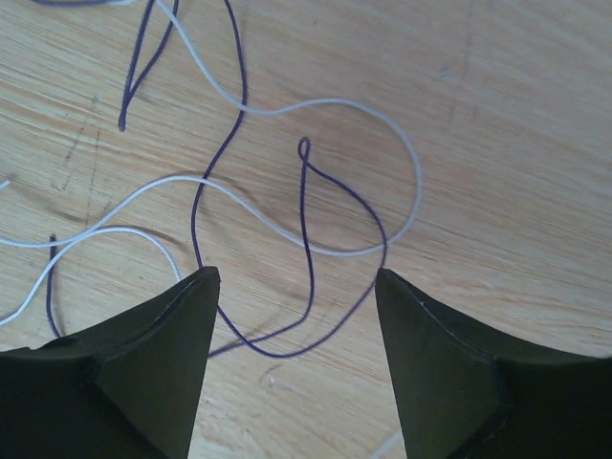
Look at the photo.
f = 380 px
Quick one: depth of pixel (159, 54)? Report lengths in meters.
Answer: 0.174m
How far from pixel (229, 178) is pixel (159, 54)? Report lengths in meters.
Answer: 0.065m
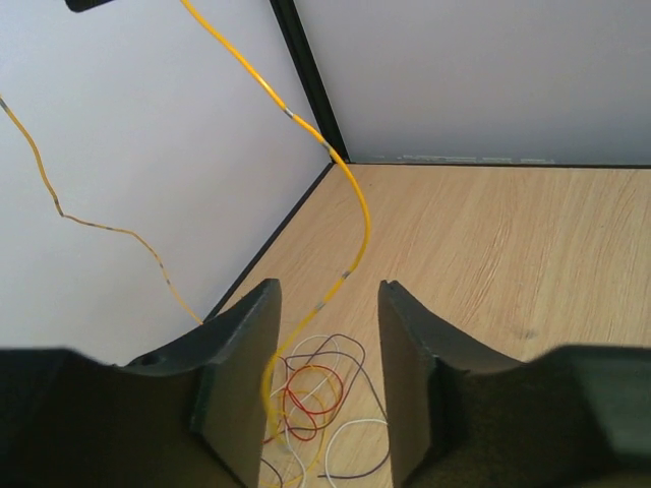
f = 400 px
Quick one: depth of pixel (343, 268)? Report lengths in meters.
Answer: 0.607m
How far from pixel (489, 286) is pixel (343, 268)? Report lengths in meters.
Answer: 0.211m
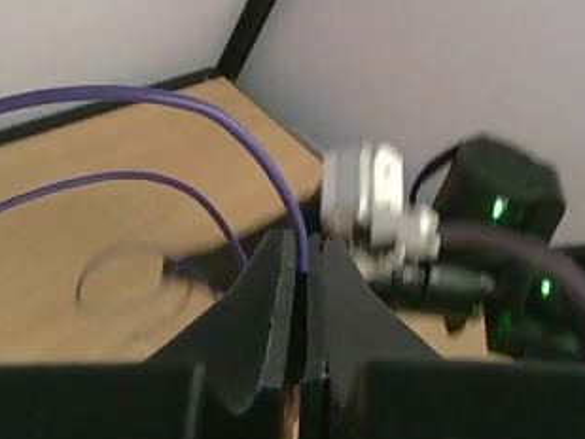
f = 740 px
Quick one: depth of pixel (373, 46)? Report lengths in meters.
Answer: 0.991m
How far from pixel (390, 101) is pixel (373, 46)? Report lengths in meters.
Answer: 0.078m
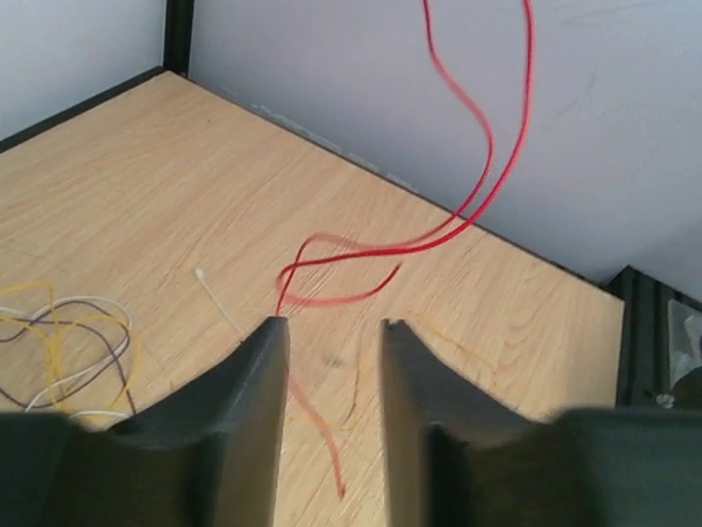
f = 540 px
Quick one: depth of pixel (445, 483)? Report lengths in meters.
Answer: 0.056m
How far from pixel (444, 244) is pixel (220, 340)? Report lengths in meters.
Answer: 0.314m
